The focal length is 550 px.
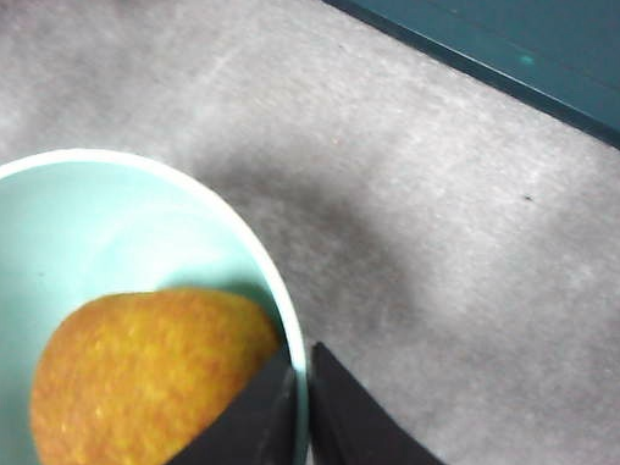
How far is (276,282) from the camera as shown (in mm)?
112

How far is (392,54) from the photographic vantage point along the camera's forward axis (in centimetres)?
17.7

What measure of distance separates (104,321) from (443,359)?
92 millimetres

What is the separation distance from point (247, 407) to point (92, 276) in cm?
9.3

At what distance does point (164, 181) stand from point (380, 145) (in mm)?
75

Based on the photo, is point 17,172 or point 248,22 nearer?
point 17,172

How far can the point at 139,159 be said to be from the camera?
0.121 meters

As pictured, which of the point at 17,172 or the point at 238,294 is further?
the point at 238,294

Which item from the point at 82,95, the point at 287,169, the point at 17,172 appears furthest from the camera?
the point at 82,95

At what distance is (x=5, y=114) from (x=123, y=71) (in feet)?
0.168

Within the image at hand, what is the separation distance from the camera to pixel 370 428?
0.278ft

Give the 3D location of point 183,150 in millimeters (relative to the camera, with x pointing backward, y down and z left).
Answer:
(-189, -28, 44)

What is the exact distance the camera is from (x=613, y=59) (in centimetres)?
15.7

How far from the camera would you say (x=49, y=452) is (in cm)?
13.2

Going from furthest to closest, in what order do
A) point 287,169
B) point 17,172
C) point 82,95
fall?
point 82,95, point 287,169, point 17,172

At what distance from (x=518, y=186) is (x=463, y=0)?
6.1 centimetres

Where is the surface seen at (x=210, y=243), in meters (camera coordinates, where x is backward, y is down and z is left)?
(-0.154, 0.003, 0.028)

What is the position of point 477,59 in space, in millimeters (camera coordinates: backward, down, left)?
(-164, -51, -50)

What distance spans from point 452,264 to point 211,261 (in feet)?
0.228

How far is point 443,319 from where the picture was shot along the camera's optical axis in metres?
0.158

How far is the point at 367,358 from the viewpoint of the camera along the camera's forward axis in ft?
0.529

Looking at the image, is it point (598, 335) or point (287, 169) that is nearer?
point (598, 335)

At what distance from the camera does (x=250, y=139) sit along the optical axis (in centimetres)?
18.3
